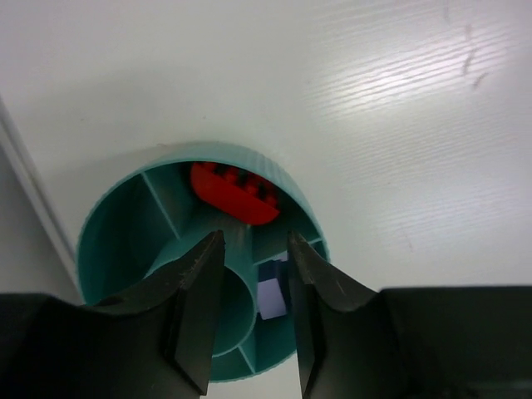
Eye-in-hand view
Suppose the image is mirrored top-to-bottom; is the blue lego @ [273, 297] then positioned lower in it than the red lego @ [234, 192]?

No

With pixel rows counted downward from the top edge, which has the larger row number, the red lego @ [234, 192] or the blue lego @ [273, 297]?

The blue lego

If the teal bowl @ [107, 224] slid sideways at a constant speed, which way, right or left, would get it out of the photo sooner?

Left

